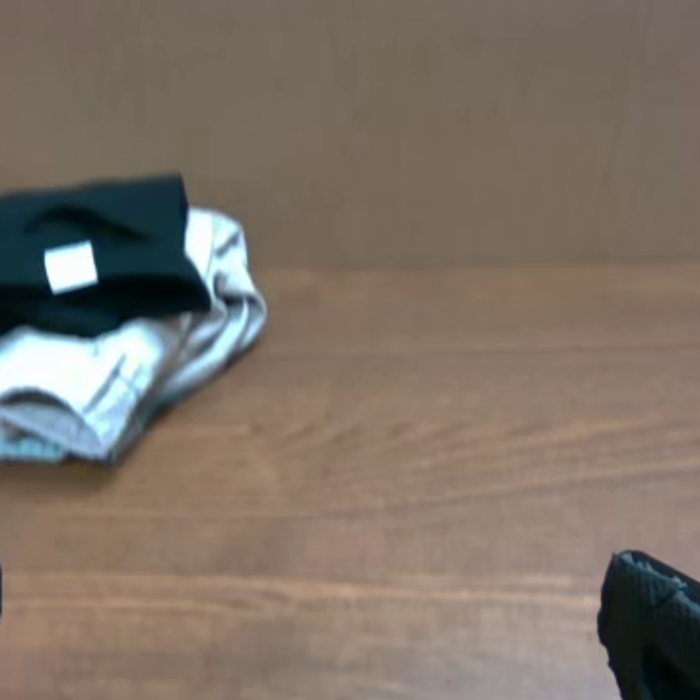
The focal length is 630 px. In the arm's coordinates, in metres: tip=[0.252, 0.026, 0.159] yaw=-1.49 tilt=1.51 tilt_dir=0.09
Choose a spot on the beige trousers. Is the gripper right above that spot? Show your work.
Beige trousers: pixel (14, 370)
Going straight down, the gripper lands: below the image
Gap right in the image ≈ -0.162 m
Gap up in the image ≈ 0.223 m
Image right, in the arm's axes = (cos(yaw), sin(yaw)) = (cos(-1.49), sin(-1.49)) = (0.081, -0.997)
Image up, in the arm's axes = (-sin(yaw), cos(yaw)) = (0.997, 0.081)
Move = gap right × image right + gap up × image up = -0.162 × (0.081, -0.997) + 0.223 × (0.997, 0.081) = (0.209, 0.180) m
Target = tip + move = (0.252, 0.026) + (0.209, 0.180) = (0.461, 0.206) m
Length of the move = √(0.209² + 0.180²) = 0.276 m
Lined up (within 0.02 m)? 0.276 ≥ 0.02, so no
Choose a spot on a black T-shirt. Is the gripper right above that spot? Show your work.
Black T-shirt: pixel (32, 245)
Going straight down, the gripper lands: below the image
Gap right in the image ≈ -0.165 m
Gap up in the image ≈ 0.287 m
Image right, in the arm's axes = (cos(yaw), sin(yaw)) = (cos(-1.49), sin(-1.49)) = (0.081, -0.997)
Image up, in the arm's axes = (-sin(yaw), cos(yaw)) = (0.997, 0.081)
Move = gap right × image right + gap up × image up = -0.165 × (0.081, -0.997) + 0.287 × (0.997, 0.081) = (0.273, 0.188) m
Target = tip + move = (0.252, 0.026) + (0.273, 0.188) = (0.525, 0.214) m
Length of the move = √(0.273² + 0.188²) = 0.331 m
Lined up (within 0.02 m)? 0.331 ≥ 0.02, so no
